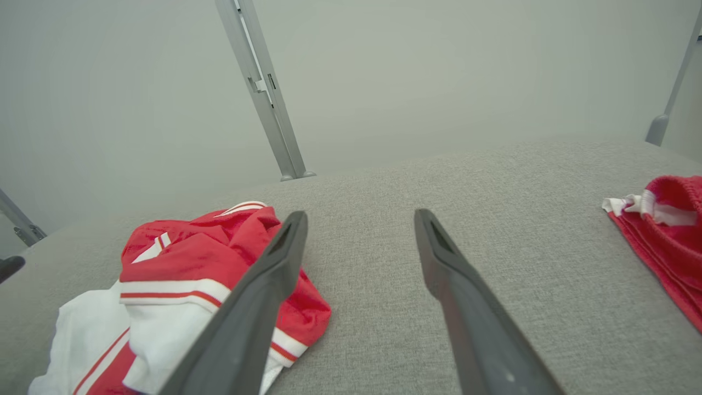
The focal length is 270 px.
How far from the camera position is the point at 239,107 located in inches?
26.89

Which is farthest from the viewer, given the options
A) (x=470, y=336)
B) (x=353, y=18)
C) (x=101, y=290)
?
(x=353, y=18)

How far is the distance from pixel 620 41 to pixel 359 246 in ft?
2.566

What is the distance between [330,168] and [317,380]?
0.628 m

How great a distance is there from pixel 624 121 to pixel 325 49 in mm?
781

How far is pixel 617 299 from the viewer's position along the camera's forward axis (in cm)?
17.9

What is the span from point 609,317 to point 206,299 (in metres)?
0.268

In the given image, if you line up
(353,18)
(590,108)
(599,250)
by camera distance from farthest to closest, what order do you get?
(590,108) → (353,18) → (599,250)

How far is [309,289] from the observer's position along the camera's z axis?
0.204m

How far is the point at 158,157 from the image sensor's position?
76.5 centimetres

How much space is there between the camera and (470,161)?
0.386 meters

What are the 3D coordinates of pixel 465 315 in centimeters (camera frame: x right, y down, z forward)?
(2.9, 3.0, 6.8)

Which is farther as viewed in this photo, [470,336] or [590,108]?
[590,108]

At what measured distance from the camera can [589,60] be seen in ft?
1.960

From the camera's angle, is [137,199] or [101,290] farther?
[137,199]

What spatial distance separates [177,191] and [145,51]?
0.392m

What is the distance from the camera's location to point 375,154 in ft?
2.432

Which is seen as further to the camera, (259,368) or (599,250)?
(599,250)

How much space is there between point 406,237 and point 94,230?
51.8 centimetres

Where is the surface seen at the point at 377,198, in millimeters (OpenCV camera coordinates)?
(33, 3, 334)

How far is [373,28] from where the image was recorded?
579mm

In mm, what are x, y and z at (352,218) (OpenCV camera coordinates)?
(3, 25, 307)

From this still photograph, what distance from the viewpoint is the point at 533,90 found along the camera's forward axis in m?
0.639
